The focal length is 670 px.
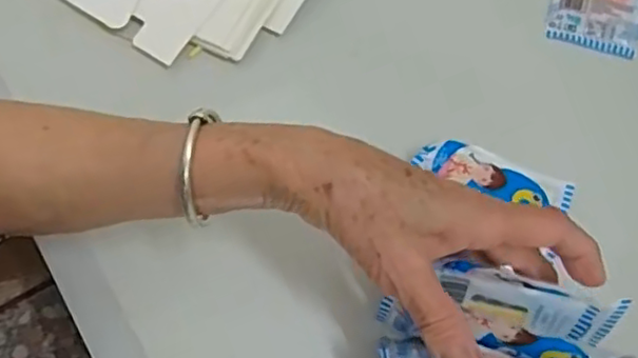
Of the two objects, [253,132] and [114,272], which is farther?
[114,272]

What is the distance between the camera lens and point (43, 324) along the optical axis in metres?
1.030

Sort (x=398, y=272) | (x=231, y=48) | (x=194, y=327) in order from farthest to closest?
(x=231, y=48) → (x=194, y=327) → (x=398, y=272)

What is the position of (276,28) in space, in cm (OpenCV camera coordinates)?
(-2.9, -10.4, 46.7)

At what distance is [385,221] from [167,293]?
162mm

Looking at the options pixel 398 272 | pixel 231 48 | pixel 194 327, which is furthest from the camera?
pixel 231 48

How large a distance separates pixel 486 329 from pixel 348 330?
0.085 meters

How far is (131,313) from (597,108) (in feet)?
1.071

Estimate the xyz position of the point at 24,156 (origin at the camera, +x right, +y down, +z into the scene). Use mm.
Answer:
(-130, -10, 299)

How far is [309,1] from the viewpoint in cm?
47.7

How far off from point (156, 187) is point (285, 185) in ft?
0.204

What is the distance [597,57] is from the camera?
0.466 metres

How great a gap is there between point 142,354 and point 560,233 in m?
0.231

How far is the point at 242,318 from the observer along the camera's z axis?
0.382 metres

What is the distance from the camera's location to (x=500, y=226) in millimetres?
296

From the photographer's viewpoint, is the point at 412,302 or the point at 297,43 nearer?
the point at 412,302

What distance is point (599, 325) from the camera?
337mm

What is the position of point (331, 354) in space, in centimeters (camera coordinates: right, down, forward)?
(0.7, 9.8, 37.3)

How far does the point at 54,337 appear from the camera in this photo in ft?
3.359

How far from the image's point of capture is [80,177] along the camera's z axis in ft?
0.998

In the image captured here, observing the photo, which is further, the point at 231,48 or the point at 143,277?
the point at 231,48

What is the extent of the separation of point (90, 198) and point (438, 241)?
161 mm

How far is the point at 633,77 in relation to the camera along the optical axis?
18.04 inches
